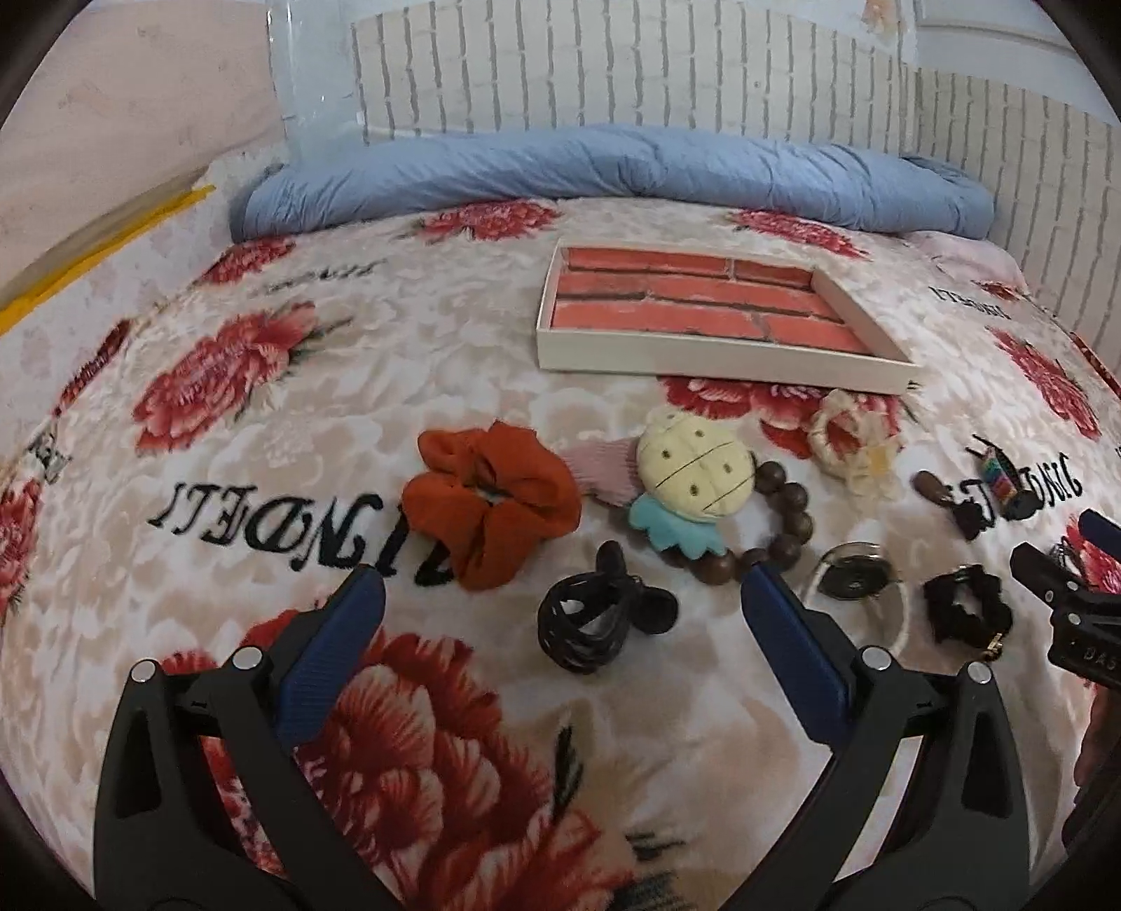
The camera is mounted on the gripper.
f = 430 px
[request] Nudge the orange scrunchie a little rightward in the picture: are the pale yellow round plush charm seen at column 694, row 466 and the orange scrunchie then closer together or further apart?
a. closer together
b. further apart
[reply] a.
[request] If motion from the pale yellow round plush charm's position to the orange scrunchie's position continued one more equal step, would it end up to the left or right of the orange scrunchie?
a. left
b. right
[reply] a.
